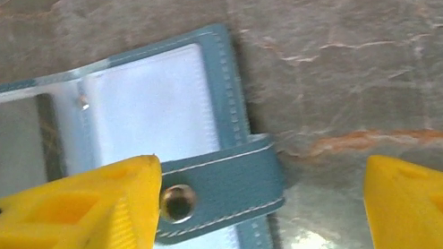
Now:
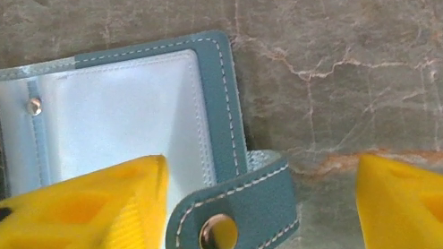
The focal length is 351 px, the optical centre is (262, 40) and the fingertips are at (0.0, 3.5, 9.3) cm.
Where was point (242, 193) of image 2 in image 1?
[204, 169]
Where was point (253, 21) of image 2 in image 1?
[244, 14]
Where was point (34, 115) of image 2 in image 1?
[83, 109]
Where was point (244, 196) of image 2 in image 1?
[207, 171]
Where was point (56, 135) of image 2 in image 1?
[97, 125]
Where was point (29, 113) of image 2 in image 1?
[79, 108]
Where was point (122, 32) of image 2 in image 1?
[140, 35]
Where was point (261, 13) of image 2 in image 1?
[251, 6]
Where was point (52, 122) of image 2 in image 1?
[93, 114]
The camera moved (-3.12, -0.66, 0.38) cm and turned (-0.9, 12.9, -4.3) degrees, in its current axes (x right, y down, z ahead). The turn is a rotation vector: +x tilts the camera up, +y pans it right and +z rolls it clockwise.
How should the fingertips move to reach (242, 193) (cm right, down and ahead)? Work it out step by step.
Match in image 1: (204, 169)
Lens distortion: small
With the camera's turn undone = (204, 169) rotated by (0.9, -12.9, 4.3) degrees = (109, 163)
Parallax in x = 109 − 242 = -133 px
Pixels from centre = 109 − 262 = -153 px
Depth = (focal length × move right − pixels from centre × move ahead) ÷ parallax = (351 × (-3.12) − (-153) × 0.38) ÷ (-133) = (-1095.12 − (-58.14)) ÷ (-133) = -1036.98 ÷ (-133) = 7.8 cm
Right of the camera = (x − centre x) × depth ÷ focal length = (242 − 262) × 7.8 ÷ 351 = -0.4 cm
Down from the camera = (y − centre y) × depth ÷ focal length = (193 − 40) × 7.8 ÷ 351 = 3.4 cm
From the fingertips = (right, down, depth) − fingertips = (-0.4, 3.4, 7.8) − (0.0, 3.5, 9.3) = (-0.4, -0.1, -1.5) cm
Between the fingers? yes
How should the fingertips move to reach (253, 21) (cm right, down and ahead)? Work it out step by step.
Match in image 1: (244, 14)
Lens distortion: small
With the camera's turn undone = (244, 14) rotated by (0.9, -12.9, 4.3) degrees = (165, 3)
Parallax in x = 165 − 253 = -88 px
Pixels from centre = 165 − 262 = -97 px
Depth = (focal length × move right − pixels from centre × move ahead) ÷ parallax = (351 × (-3.12) − (-97) × 0.38) ÷ (-88) = (-1095.12 − (-36.86)) ÷ (-88) = -1058.26 ÷ (-88) = 12.0 cm
Right of the camera = (x − centre x) × depth ÷ focal length = (253 − 262) × 12.0 ÷ 351 = -0.3 cm
Down from the camera = (y − centre y) × depth ÷ focal length = (21 − 40) × 12.0 ÷ 351 = -0.6 cm
From the fingertips = (right, down, depth) − fingertips = (-0.3, -0.6, 12.0) − (0.0, 3.5, 9.3) = (-0.3, -4.1, 2.7) cm
Between the fingers? no
